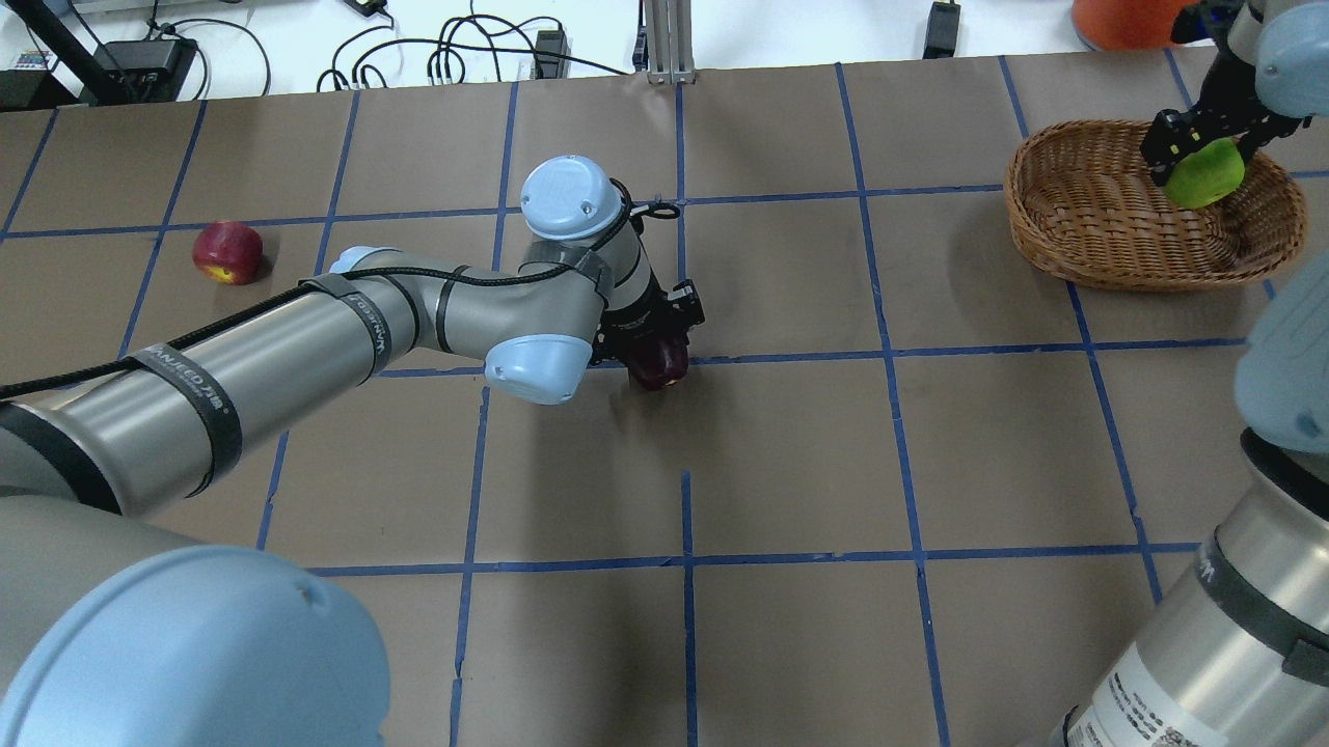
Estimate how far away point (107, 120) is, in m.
1.105
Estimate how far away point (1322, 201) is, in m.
0.920
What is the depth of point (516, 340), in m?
0.556
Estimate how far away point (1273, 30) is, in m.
0.550
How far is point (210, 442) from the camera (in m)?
0.383
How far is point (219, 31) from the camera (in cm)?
129.6
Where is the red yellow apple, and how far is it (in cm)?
(227, 252), 91.0 cm
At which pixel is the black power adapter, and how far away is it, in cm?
(546, 66), 116.9 cm
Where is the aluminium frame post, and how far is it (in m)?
(669, 23), 0.972 m
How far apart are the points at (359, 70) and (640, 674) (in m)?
1.019
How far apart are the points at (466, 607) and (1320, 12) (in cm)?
88.8
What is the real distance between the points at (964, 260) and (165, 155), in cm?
114.8
